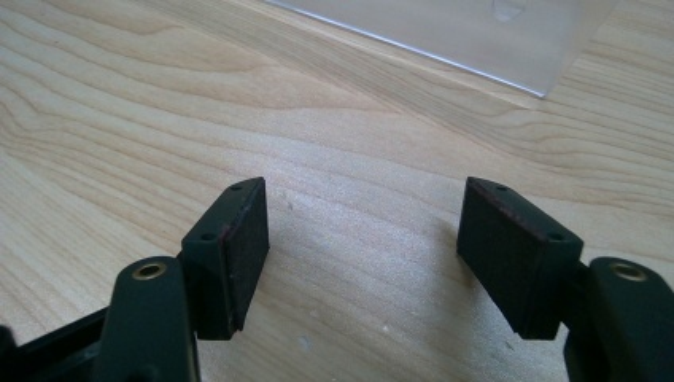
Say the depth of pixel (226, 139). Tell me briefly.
It's about 0.134 meters away.

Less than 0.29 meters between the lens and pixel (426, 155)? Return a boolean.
True

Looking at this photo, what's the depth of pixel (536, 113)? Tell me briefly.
It's roughly 0.141 meters from the lens.

